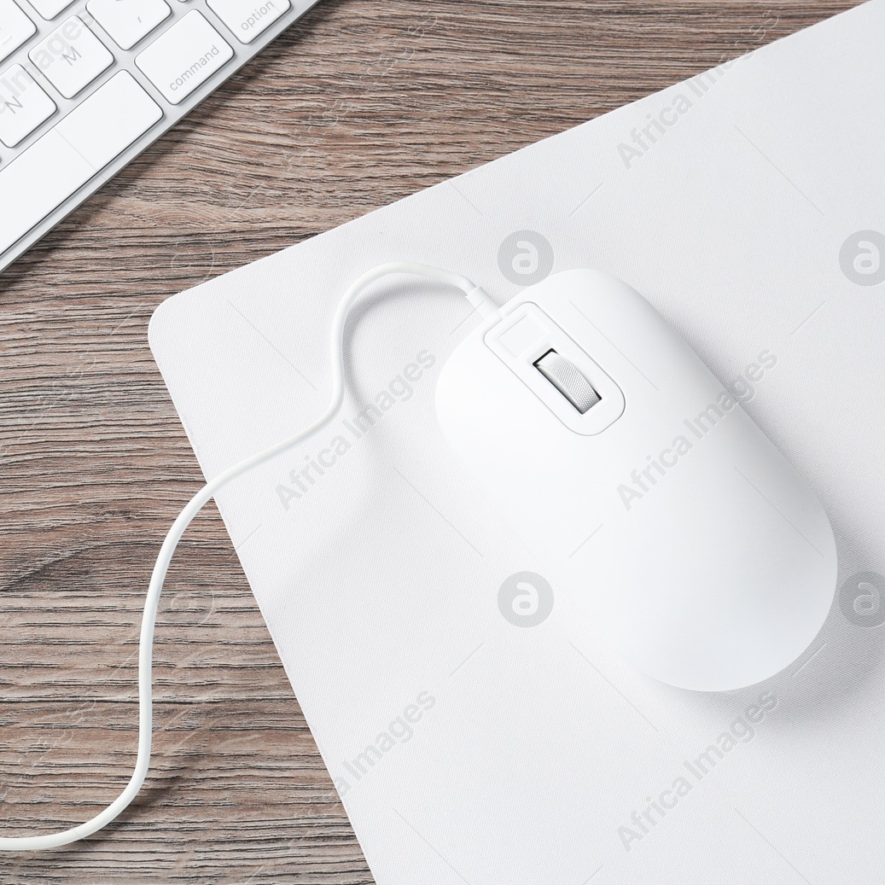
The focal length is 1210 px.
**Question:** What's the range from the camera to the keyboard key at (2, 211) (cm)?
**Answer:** 30.1 centimetres

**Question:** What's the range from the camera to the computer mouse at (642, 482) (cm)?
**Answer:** 26.8 centimetres

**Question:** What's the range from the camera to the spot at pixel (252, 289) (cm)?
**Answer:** 31.4 centimetres

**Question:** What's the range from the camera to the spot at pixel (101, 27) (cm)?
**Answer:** 30.3 centimetres

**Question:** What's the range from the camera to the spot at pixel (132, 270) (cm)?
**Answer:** 31.5 centimetres

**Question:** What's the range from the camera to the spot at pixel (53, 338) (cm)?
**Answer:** 31.3 centimetres

